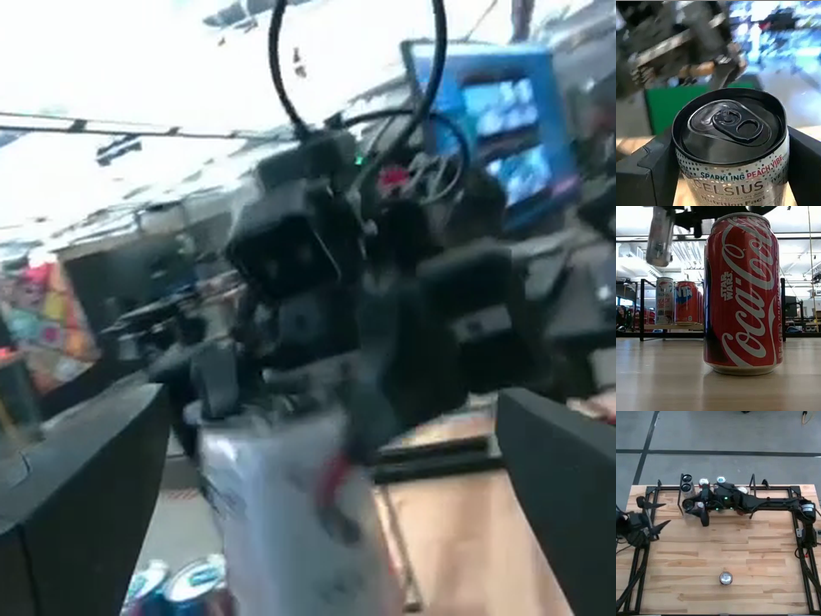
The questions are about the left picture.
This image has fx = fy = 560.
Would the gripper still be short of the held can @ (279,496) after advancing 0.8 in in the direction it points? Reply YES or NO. YES
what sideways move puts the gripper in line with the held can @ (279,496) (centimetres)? left by 1.2 cm
